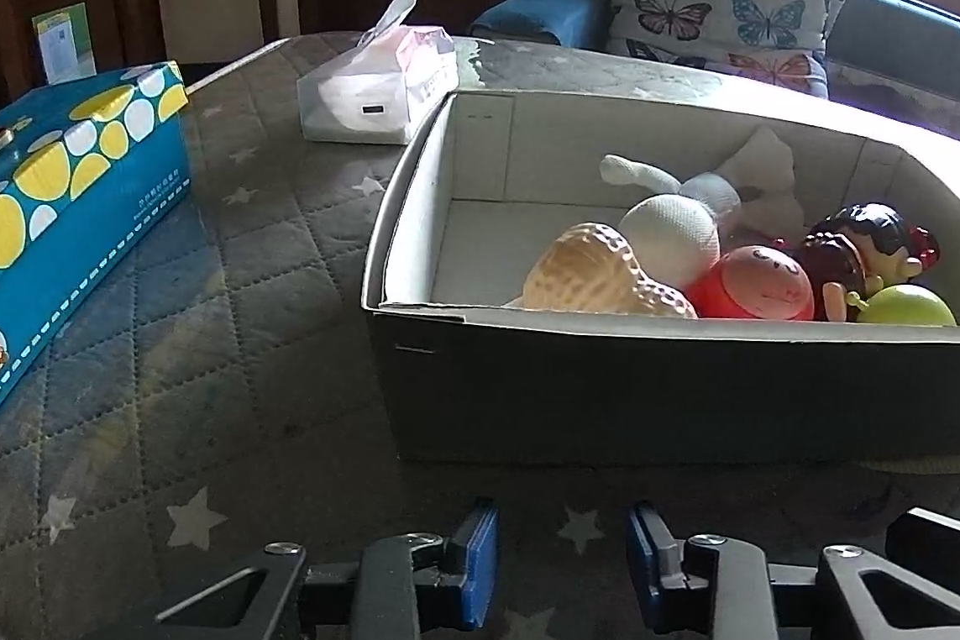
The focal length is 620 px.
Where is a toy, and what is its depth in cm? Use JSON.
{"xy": [754, 281], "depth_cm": 23.0}
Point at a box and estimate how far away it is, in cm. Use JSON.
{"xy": [479, 380], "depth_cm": 18.0}
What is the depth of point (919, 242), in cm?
27.3
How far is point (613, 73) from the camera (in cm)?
55.6
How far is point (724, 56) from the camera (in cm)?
142.0
